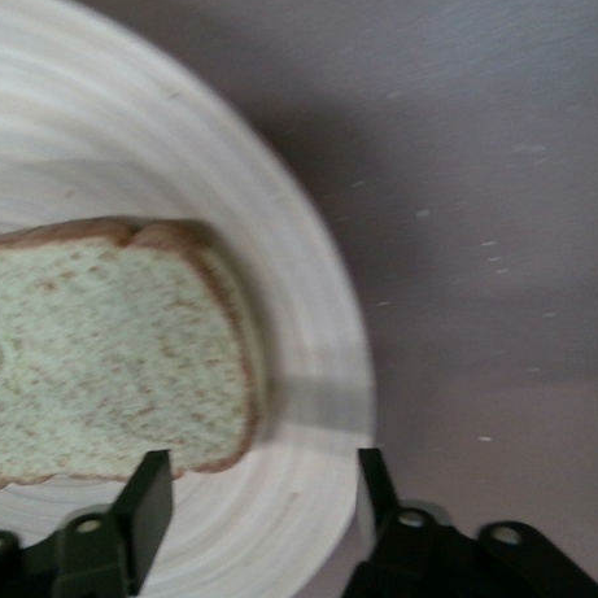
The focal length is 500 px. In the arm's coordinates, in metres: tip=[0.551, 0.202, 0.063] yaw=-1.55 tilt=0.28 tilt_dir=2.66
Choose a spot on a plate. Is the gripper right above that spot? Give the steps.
Plate: pixel (29, 112)
Where the gripper would land: (279, 412)
Error right in the image ≈ -0.083 m
Error up in the image ≈ 0.111 m
Image right, in the arm's axes = (cos(yaw), sin(yaw)) = (cos(-1.55), sin(-1.55)) = (0.021, -1.000)
Image up, in the arm's axes = (-sin(yaw), cos(yaw)) = (1.000, 0.021)
Move = error right × image right + error up × image up = -0.083 × (0.021, -1.000) + 0.111 × (1.000, 0.021) = (0.109, 0.085) m
Target = tip + move = (0.551, 0.202) + (0.109, 0.085) = (0.660, 0.287) m
Length of the move = √(0.109² + 0.085²) = 0.138 m
Lined up (within 0.02 m)? 0.138 ≥ 0.02, so no
